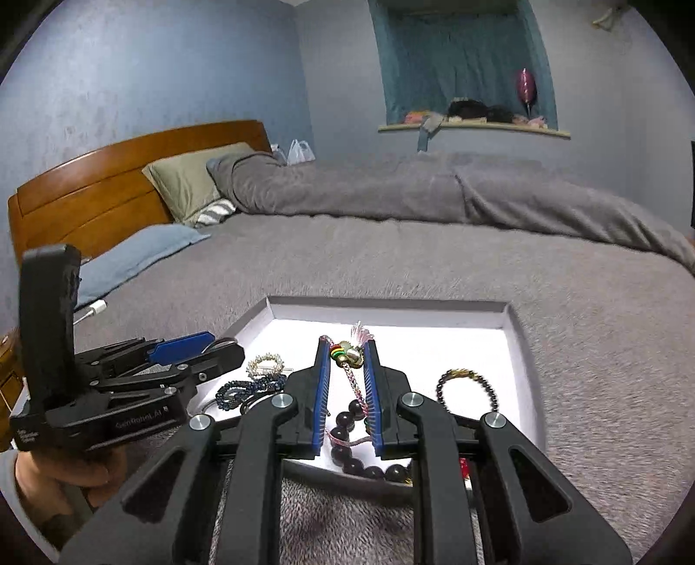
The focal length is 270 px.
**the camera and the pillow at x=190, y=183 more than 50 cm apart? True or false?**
True

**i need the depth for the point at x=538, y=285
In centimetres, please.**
31.2 cm

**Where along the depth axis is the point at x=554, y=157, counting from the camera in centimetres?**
142.5 cm

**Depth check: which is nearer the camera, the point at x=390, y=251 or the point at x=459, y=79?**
The point at x=390, y=251

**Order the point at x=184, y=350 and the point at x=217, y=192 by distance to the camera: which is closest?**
The point at x=184, y=350

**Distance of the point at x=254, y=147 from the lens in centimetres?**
158.6 cm

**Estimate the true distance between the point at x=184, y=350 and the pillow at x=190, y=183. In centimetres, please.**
117.2 cm

